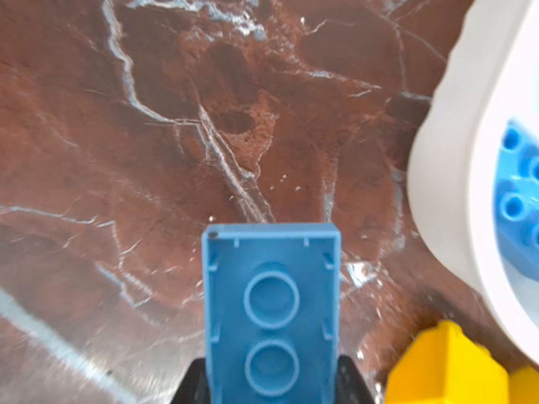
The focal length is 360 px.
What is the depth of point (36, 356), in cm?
14.4
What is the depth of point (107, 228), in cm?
14.5
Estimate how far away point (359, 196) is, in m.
0.152
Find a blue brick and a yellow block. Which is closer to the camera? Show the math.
Blue brick: at (272, 265), depth ≈ 8.4 cm
Yellow block: at (448, 382), depth ≈ 12.8 cm
Comparison: 8.4 < 12.8
Closer to the camera: blue brick
